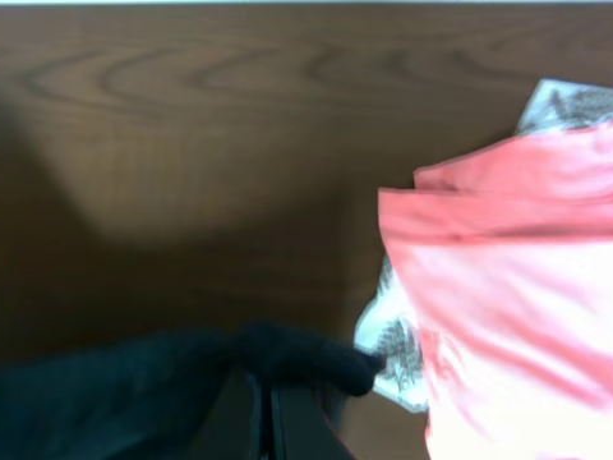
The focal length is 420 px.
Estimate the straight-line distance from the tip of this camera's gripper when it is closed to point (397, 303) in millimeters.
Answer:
321

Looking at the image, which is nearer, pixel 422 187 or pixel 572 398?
pixel 572 398

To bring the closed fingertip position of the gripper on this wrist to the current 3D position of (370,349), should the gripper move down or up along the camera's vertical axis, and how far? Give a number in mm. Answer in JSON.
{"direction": "down", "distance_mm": 78}

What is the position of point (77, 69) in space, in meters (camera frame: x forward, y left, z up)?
(0.455, 0.266, 0.187)

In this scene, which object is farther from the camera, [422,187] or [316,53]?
[316,53]

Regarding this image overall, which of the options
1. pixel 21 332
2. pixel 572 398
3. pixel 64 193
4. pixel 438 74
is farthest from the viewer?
pixel 438 74

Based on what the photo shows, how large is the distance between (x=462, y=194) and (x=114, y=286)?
14.06 inches

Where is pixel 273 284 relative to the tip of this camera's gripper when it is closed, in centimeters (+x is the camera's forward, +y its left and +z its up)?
(31.9, 2.4, -2.0)

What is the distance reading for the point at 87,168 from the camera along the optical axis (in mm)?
430

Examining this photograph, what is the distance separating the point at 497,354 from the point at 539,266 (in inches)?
3.46

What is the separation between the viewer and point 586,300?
1.262 ft

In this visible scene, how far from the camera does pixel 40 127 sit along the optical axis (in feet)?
1.435

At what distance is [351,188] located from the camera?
439 mm

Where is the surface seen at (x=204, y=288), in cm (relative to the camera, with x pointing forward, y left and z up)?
(40.9, 10.2, -5.8)

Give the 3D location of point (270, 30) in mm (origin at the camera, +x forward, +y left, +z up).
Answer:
(476, 43, 232)

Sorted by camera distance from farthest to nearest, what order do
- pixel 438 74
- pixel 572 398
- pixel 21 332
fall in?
1. pixel 438 74
2. pixel 21 332
3. pixel 572 398

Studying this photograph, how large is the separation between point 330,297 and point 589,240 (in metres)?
0.238

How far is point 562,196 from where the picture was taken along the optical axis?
42.4cm

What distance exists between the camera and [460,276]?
38.9 centimetres

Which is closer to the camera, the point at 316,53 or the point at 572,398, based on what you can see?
the point at 572,398

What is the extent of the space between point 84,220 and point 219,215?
0.144 meters

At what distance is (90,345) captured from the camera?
390mm

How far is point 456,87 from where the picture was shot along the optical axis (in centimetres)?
46.9

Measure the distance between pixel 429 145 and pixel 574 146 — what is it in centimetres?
13.4

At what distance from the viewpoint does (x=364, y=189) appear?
439 millimetres

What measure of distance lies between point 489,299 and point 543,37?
12.29 inches

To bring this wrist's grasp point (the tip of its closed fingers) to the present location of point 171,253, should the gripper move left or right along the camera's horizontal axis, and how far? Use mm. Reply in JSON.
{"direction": "left", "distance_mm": 129}
